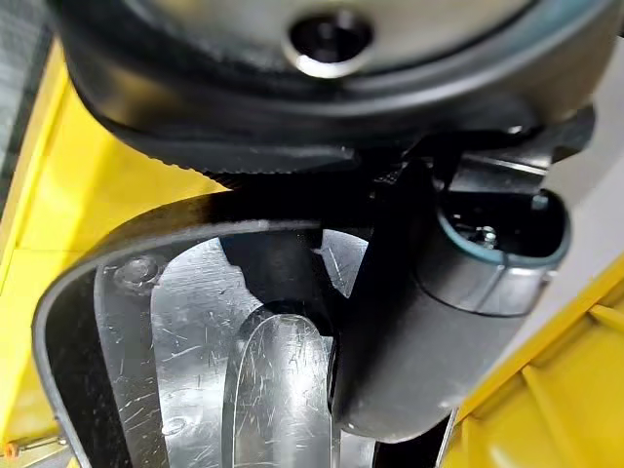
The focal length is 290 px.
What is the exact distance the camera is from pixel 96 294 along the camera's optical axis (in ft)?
0.37

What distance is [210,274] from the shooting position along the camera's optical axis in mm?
120

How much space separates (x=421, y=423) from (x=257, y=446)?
0.09 metres

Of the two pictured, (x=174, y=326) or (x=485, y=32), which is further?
(x=174, y=326)

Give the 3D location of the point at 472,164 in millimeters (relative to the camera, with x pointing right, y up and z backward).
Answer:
(29, 16, -58)

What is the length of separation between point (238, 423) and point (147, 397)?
0.139 feet

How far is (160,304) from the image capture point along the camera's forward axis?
123mm

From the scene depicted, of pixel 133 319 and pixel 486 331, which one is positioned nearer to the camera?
pixel 486 331

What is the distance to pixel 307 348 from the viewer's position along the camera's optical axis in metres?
0.13

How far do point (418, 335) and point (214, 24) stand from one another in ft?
0.23

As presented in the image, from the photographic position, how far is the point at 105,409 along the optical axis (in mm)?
125

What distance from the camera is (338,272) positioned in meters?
0.12

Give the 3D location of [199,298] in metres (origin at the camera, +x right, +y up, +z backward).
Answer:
(-0.053, -0.022, -0.124)

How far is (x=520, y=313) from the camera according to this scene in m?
0.06

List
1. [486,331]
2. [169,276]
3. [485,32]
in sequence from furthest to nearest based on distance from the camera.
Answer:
[169,276] > [486,331] > [485,32]

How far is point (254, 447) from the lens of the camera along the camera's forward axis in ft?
0.47

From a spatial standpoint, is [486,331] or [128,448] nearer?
[486,331]

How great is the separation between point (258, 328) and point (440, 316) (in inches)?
3.36

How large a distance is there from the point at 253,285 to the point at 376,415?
0.07 metres

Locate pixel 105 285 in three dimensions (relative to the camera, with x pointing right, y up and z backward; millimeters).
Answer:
(-84, -15, -112)

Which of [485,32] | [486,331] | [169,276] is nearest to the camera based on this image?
[485,32]

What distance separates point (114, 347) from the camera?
0.403 ft

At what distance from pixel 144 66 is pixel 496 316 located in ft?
0.26
